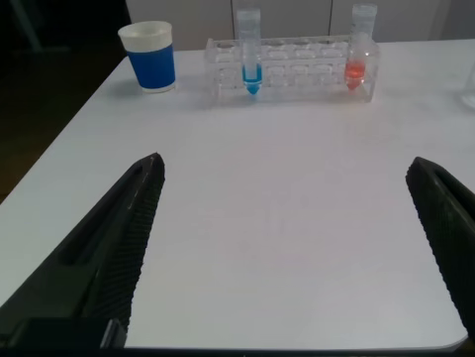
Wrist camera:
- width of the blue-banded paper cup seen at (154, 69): 61 mm.
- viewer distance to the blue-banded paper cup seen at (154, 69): 480 mm.
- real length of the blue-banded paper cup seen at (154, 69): 105 mm.
